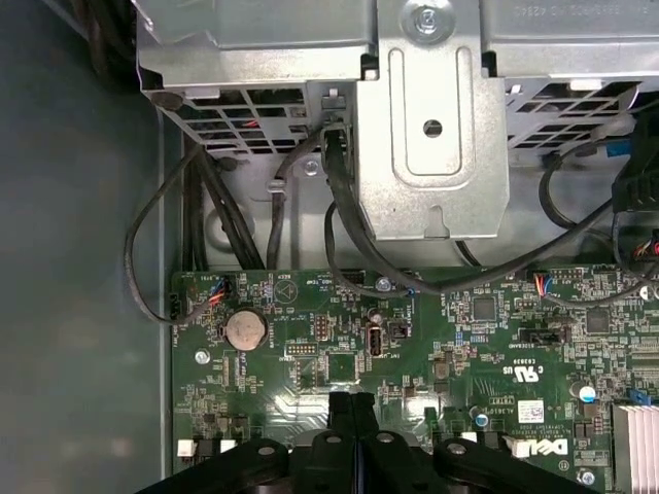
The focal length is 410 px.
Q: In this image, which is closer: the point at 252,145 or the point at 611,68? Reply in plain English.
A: That's the point at 611,68.
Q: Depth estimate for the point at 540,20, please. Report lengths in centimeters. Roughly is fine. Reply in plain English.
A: Depth: 13 centimetres.
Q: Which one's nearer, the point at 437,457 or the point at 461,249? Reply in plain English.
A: I'd say the point at 437,457.
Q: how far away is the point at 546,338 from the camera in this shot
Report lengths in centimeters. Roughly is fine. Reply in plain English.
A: It's about 21 centimetres away.
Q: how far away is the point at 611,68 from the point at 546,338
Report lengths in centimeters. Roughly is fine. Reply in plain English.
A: Roughly 13 centimetres.
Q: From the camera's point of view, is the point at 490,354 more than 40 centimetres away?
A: no
